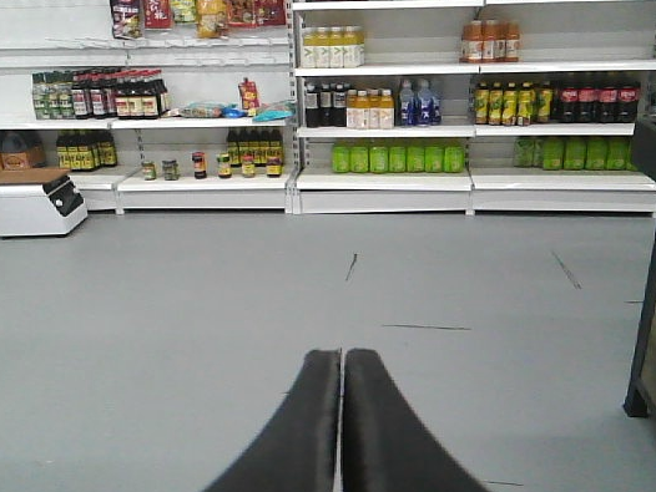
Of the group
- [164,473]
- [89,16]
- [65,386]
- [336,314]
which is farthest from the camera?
[89,16]

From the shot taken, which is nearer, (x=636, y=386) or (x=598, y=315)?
(x=636, y=386)

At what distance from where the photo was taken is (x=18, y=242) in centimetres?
289.4

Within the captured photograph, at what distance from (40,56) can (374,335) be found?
2551mm

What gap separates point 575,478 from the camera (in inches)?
55.99

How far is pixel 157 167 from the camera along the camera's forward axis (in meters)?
3.532

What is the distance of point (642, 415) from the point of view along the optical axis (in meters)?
1.611

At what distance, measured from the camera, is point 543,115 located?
2.974m

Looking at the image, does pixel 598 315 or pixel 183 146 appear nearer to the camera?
pixel 598 315

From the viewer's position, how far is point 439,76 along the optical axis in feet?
10.517

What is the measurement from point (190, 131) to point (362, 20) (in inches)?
44.19

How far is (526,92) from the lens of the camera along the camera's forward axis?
296.8 centimetres

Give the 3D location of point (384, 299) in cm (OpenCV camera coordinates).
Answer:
(20.9, 20.1, 230.2)

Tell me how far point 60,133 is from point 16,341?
1.807 m

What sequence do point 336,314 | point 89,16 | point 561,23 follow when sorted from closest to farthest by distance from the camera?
1. point 336,314
2. point 561,23
3. point 89,16

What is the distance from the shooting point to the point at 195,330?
2050 millimetres

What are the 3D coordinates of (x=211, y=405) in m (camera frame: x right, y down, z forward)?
(-0.313, 0.428, 1.672)

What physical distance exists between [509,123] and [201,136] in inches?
65.53

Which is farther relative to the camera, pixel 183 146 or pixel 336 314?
pixel 183 146

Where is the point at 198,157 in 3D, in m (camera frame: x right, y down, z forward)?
(-0.669, -0.458, 3.210)

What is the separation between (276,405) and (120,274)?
1141 millimetres

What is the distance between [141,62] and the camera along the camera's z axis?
3.360m

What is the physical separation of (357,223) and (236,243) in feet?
1.945
